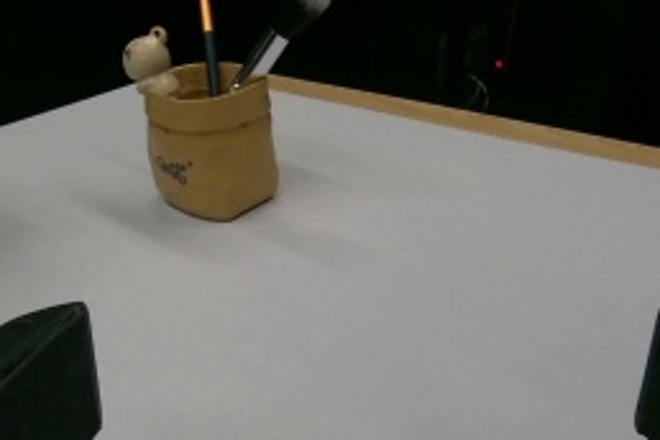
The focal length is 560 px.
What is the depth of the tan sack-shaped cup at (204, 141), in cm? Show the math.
Real size: about 7.5 cm
Endpoints: (148, 145), (271, 138)
Size in pixels = sqrt((271 - 148)^2 + (145 - 138)^2) = 123 px
Distance = focal length * real size / size in pixels = 560 * 7.5 / 123 = 34.1 cm
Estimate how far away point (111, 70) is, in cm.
106.6
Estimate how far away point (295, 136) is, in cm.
46.1
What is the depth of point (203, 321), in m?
0.268
